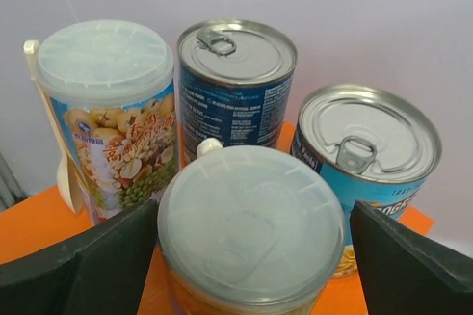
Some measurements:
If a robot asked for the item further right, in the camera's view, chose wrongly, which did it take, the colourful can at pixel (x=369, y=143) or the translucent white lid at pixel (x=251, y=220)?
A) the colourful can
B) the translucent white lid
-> B
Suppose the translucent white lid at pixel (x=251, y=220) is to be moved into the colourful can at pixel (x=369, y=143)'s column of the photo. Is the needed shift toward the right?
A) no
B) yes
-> B
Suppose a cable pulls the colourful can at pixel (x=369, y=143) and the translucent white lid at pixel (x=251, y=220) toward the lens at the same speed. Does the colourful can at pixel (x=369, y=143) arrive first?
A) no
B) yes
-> A
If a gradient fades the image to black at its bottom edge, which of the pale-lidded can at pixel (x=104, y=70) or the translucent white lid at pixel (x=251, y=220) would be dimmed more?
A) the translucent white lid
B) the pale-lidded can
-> A
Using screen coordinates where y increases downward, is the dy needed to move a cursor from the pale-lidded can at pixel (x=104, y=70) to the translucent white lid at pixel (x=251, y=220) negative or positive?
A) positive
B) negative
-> A
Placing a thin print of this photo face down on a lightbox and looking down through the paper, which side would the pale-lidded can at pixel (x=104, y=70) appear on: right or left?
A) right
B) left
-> A
